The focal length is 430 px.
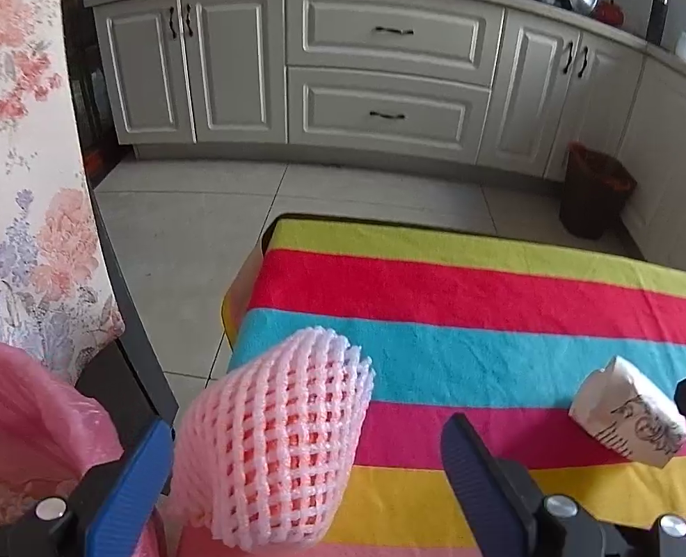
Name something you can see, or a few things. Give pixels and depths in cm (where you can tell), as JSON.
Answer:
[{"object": "pink foam fruit net", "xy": [271, 446]}, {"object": "cup", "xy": [629, 422], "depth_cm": 19.9}]

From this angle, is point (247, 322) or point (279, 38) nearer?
point (247, 322)

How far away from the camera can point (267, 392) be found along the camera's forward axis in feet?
0.555

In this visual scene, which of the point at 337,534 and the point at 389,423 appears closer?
the point at 337,534

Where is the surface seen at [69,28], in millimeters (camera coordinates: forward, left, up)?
(1335, 1133, 1118)

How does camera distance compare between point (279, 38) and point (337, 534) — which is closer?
point (337, 534)

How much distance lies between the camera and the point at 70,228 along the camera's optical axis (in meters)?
0.400

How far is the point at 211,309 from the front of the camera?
1.118 meters

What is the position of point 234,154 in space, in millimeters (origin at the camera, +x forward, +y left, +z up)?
(1680, 439, 516)

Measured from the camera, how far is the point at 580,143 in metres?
1.460

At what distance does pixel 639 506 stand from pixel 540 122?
154.7cm

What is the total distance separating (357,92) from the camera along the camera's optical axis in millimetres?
1453

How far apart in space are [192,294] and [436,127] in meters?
1.047

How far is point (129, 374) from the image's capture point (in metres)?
0.613

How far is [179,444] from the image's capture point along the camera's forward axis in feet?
0.583

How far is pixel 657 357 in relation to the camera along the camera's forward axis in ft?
0.946

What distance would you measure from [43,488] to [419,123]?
156.2 cm

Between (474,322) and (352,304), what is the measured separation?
0.091 m
